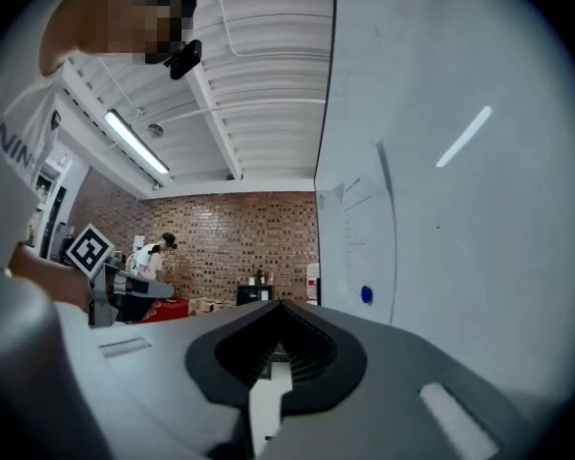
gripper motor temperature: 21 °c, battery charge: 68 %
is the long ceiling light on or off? the long ceiling light is on.
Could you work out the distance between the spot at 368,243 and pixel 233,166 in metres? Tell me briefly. Straight line: 2.16 m.
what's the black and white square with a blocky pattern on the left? it's a fiducial marker, the kind used for tracking.
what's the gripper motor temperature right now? 21 °c
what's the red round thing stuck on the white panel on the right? it's blue, not red
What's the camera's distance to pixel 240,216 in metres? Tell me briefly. It's about 2.04 m away.
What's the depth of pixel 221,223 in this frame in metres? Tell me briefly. Looks like 2.01 m.
